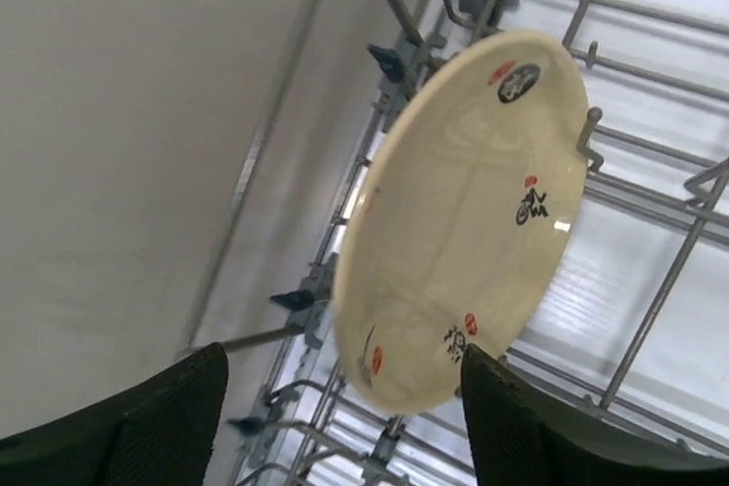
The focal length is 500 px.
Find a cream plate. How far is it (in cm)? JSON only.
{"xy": [466, 211], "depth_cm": 20.3}
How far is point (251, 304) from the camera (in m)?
0.209
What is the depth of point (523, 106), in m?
0.192
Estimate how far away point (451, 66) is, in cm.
14.3
